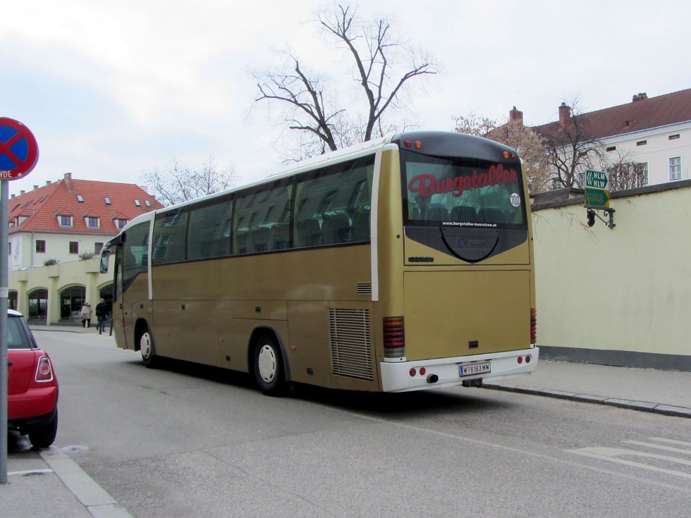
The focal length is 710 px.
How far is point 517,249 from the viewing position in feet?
31.8

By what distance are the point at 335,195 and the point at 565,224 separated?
258 inches

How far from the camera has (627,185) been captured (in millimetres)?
36123

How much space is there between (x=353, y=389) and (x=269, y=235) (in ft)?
9.77

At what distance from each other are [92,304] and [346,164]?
41239 millimetres

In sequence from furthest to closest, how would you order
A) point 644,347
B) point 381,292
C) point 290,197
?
1. point 644,347
2. point 290,197
3. point 381,292

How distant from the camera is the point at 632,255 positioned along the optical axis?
12.9m

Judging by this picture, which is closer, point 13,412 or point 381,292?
point 13,412

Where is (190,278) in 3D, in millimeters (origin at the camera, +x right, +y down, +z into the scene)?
(-2943, 374, 13361)

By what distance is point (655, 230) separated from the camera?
12480 mm

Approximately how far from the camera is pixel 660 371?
12.2 metres

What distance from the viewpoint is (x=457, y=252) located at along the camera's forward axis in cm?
903

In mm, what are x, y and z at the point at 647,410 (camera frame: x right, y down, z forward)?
(3876, 1945, 9070)

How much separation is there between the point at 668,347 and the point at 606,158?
133ft

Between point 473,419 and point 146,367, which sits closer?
point 473,419

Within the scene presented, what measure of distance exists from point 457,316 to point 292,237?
2683 mm

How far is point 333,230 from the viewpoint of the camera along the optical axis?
939 cm

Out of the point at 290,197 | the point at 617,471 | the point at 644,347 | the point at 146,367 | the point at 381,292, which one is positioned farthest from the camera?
the point at 146,367

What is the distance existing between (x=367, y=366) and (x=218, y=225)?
185 inches

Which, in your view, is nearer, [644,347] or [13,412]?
[13,412]

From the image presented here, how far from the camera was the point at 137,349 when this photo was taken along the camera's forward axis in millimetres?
16365

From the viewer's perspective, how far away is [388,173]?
28.0ft

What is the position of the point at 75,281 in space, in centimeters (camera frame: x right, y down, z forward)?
(-1873, 156, 4887)
